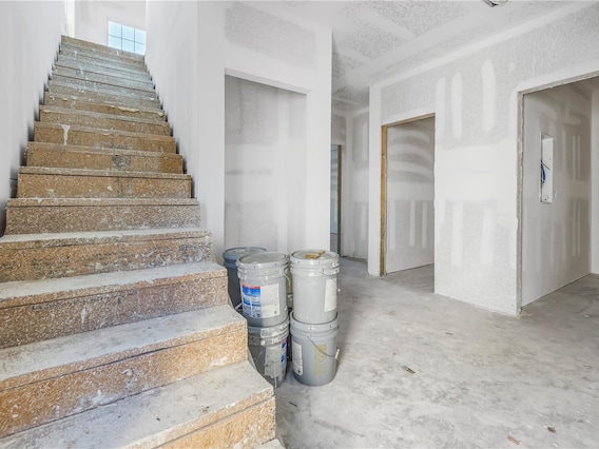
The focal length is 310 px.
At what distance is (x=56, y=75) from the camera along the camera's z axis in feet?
10.4

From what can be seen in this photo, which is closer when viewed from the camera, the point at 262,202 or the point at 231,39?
the point at 231,39

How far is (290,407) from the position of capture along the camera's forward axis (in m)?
1.72

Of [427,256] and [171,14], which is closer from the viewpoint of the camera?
[171,14]

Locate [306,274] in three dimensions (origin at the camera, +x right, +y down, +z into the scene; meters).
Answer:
(0.04, 0.31, 1.89)

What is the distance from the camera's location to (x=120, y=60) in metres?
4.27

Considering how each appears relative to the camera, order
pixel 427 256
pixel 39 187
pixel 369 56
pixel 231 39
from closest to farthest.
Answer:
1. pixel 39 187
2. pixel 231 39
3. pixel 369 56
4. pixel 427 256

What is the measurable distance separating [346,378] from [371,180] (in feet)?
10.2

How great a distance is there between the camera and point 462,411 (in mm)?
1618

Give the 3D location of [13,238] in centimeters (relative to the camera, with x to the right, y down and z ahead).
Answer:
(-135, 7, 152)

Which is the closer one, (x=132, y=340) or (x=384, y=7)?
(x=132, y=340)

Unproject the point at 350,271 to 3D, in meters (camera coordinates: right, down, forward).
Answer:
(0.81, 0.74, 4.85)

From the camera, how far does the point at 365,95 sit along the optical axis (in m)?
4.87

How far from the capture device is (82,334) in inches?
51.8

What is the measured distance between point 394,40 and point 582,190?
3462 millimetres

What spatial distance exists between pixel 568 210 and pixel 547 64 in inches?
87.6

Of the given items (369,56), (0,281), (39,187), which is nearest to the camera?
(0,281)

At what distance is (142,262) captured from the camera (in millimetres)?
1669

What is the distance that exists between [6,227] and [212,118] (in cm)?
136

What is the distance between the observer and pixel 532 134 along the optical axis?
3126mm

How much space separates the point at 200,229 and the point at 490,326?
8.40 ft

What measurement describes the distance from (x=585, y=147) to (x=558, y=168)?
45.7 inches

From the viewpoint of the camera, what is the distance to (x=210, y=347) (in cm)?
134
